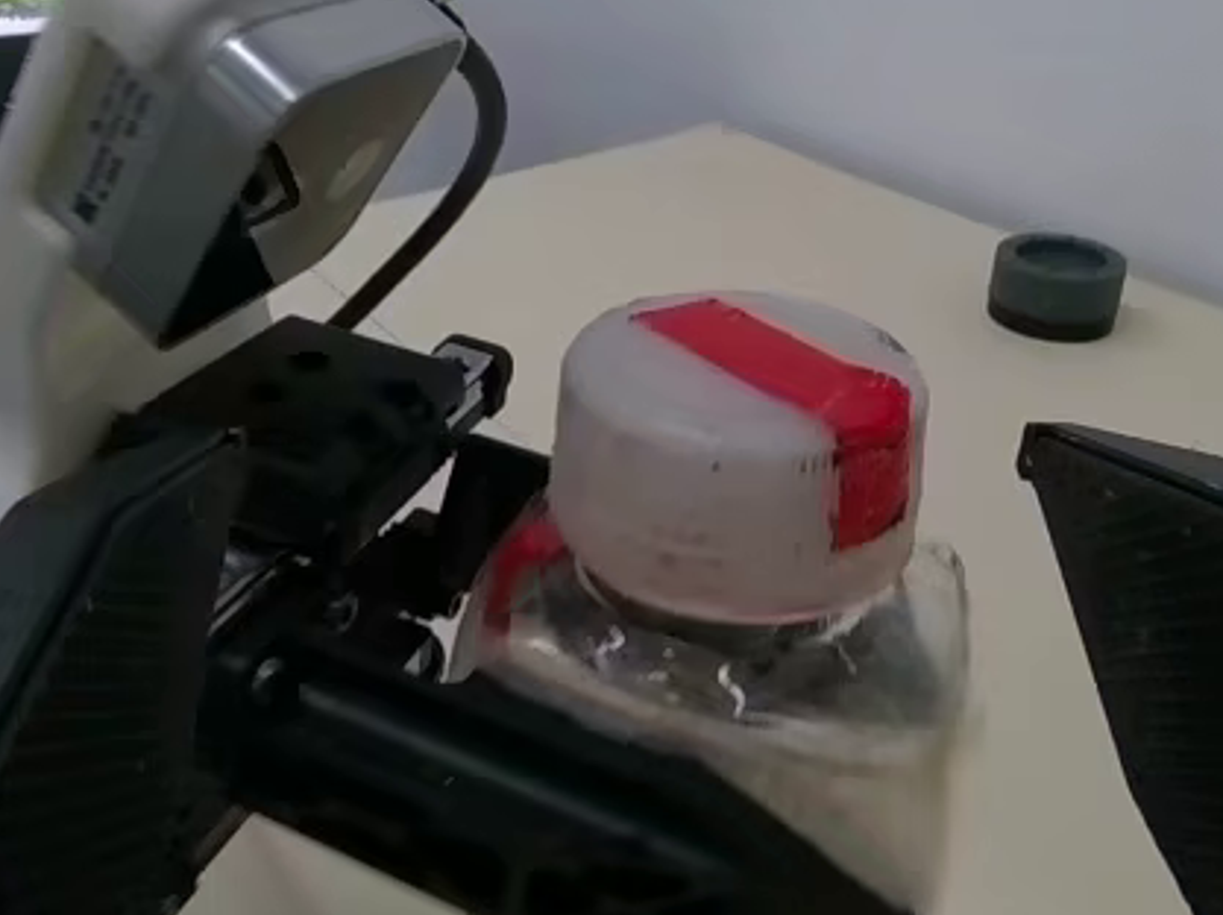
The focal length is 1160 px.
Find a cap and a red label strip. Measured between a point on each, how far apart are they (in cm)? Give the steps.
Cap: at (740, 441), depth ≈ 10.0 cm
Red label strip: at (863, 406), depth ≈ 10.4 cm
Offset in the image plane ≈ 1.2 cm
Depth offset = 10.4 − 10.0 = 0.4 cm
Distance = √(offset in the image plane² + depth offset²) = √(1.2² + 0.4²) = 1.3 cm
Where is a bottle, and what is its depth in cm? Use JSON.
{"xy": [720, 590], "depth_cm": 10.6}
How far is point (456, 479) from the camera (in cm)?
18.5
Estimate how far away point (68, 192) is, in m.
0.11
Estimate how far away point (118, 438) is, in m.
0.15
